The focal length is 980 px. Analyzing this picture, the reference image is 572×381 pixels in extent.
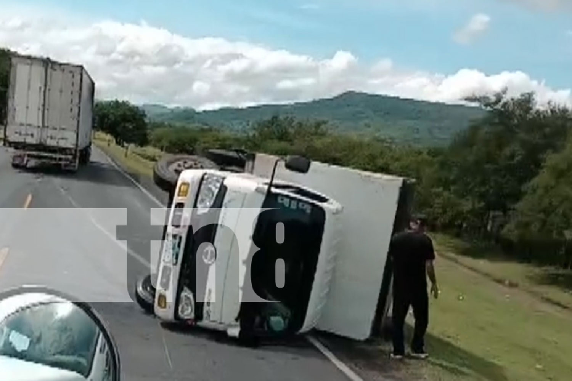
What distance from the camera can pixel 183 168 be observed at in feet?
46.9

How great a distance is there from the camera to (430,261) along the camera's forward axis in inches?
464

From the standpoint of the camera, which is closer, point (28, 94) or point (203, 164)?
point (203, 164)

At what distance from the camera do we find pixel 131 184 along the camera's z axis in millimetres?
39156

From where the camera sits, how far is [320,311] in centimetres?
1157

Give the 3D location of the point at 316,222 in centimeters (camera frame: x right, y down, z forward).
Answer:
(34, 36, 1112)

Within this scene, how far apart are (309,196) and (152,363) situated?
2.93 m

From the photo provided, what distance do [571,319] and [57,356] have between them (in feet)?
94.5

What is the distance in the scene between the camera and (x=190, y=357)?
10164mm

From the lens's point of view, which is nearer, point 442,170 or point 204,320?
point 204,320

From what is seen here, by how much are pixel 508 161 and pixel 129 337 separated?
4788 centimetres

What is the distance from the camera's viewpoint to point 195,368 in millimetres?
9680

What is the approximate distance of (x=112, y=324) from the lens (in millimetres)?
11422

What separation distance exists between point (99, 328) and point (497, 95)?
58.1m

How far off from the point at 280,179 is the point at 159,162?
10.7 ft

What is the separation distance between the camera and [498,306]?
88.8 ft

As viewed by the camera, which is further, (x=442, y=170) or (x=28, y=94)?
(x=442, y=170)

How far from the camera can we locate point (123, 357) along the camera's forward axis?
9812 mm

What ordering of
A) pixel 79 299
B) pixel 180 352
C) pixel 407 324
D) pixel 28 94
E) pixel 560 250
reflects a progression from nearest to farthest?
pixel 79 299 < pixel 180 352 < pixel 407 324 < pixel 28 94 < pixel 560 250

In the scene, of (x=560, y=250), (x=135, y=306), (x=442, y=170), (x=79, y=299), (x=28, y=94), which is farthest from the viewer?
(x=442, y=170)

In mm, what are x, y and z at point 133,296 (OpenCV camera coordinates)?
(-2063, 1438, 13328)

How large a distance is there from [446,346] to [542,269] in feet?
117

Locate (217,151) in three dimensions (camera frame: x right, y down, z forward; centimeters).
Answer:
(-109, -62, 1566)
